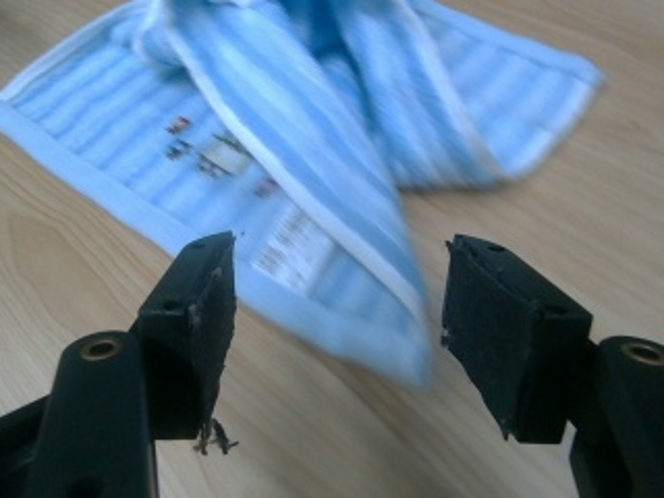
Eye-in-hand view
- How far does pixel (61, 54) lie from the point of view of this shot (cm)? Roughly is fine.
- 24 centimeters
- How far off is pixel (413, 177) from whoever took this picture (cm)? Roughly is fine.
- 20 centimeters
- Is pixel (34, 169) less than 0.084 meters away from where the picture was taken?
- no
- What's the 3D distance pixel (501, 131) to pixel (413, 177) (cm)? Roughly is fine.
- 6 centimeters
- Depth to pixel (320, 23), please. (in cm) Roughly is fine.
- 22 centimeters
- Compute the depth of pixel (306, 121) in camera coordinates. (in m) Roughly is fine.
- 0.19 meters
